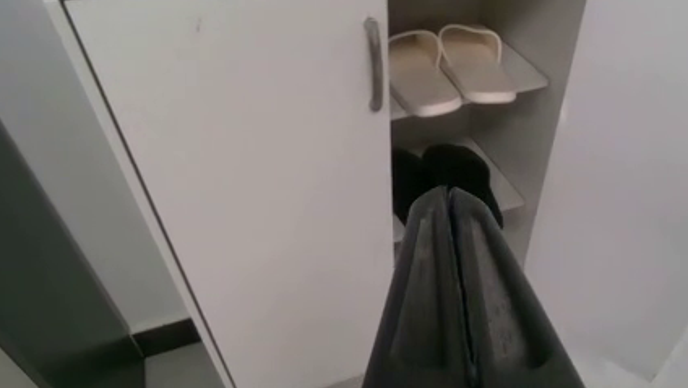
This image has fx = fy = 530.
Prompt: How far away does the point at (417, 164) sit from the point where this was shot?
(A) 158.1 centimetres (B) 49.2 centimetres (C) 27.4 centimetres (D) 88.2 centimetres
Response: D

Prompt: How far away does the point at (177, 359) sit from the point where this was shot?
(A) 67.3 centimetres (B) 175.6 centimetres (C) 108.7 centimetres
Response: C

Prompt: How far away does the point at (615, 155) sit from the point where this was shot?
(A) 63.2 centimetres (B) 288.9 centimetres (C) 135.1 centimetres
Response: A

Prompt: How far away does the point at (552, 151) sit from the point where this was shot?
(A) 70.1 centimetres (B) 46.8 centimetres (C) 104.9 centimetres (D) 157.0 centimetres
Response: A

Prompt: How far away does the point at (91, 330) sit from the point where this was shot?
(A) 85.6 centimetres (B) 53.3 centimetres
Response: A

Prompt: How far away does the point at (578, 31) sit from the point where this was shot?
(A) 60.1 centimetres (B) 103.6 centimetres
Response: A

